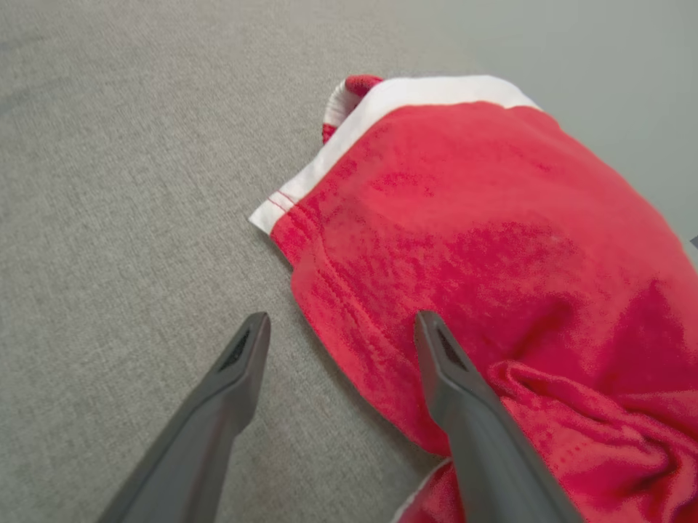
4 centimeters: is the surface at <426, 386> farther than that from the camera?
Yes.
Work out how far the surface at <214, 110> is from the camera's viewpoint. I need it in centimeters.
Roughly 19.6 centimeters from the viewpoint.
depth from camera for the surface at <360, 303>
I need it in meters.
I'd estimate 0.115 meters.
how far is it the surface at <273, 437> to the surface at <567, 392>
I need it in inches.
Roughly 3.4 inches.
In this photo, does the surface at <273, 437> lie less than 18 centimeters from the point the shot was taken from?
Yes.
